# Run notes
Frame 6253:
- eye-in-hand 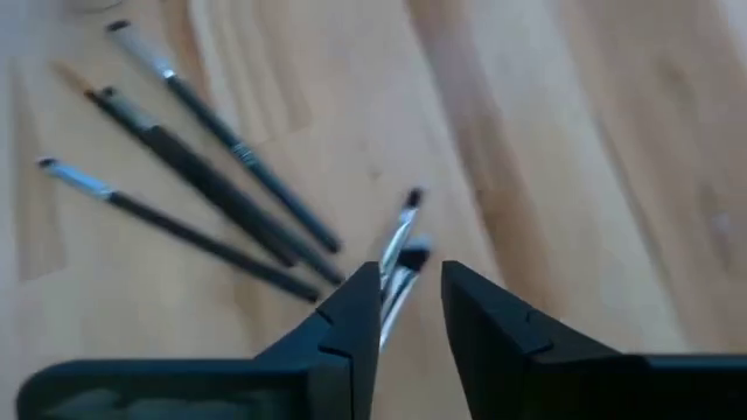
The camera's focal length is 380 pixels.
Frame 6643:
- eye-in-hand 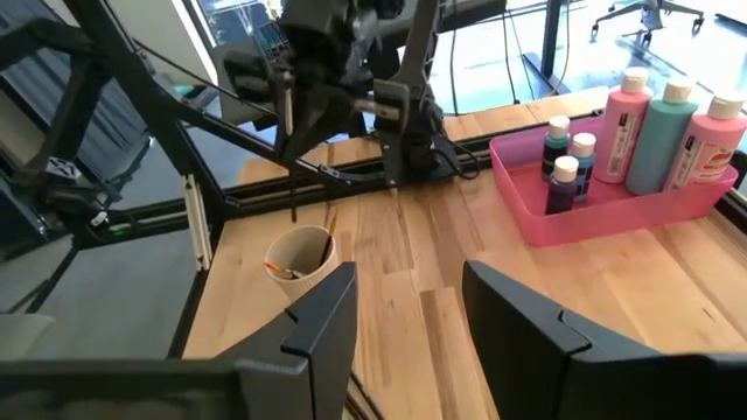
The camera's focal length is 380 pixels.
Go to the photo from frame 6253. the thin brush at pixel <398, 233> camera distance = 13.1 centimetres
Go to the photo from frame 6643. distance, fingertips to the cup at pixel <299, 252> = 36.9 centimetres
